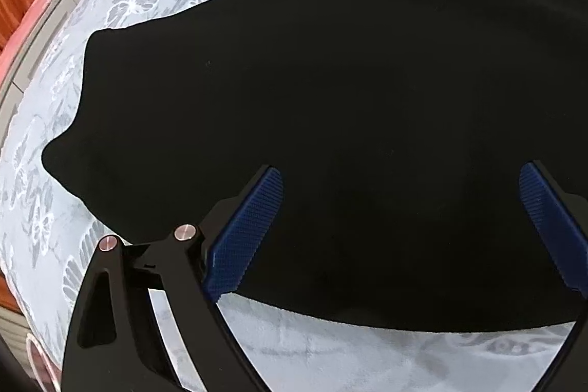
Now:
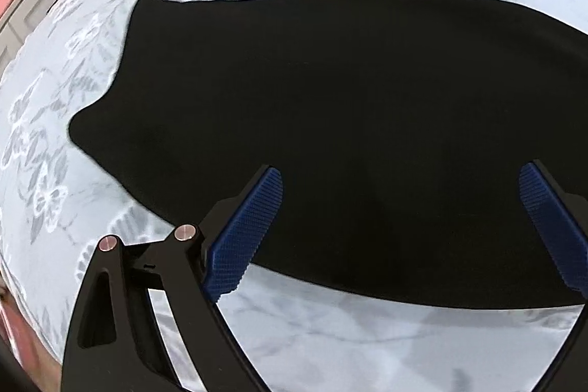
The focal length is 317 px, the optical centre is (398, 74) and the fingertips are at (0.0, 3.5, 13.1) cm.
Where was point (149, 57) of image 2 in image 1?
[104, 85]
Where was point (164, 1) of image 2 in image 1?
[112, 31]
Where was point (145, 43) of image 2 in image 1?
[99, 73]
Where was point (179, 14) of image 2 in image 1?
[124, 40]
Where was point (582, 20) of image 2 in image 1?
out of view
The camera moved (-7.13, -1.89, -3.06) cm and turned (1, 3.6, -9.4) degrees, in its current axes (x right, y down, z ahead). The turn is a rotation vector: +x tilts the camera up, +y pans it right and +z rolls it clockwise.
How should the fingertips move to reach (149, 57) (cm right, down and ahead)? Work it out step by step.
In image 1: (104, 85)
Lens distortion: too large to triangulate
Estimated depth ≈ 21.4 cm
Right of the camera ≈ -21.8 cm
Down from the camera ≈ -1.5 cm
Offset = (right, down, depth) - fingertips = (-21.8, -1.5, 21.4) - (0.0, 3.5, 13.1) = (-21.8, -5.0, 8.3) cm
Would the fingertips close on that exact spot? no
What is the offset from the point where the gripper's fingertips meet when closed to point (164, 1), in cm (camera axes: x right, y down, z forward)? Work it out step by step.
In image 1: (112, 31)
Lens distortion: too large to triangulate
Estimated depth ≈ 23.0 cm
Right of the camera ≈ -21.8 cm
Down from the camera ≈ -6.8 cm
Offset = (right, down, depth) - fingertips = (-21.8, -6.8, 23.0) - (0.0, 3.5, 13.1) = (-21.8, -10.3, 9.9) cm
Would the fingertips close on that exact spot? no
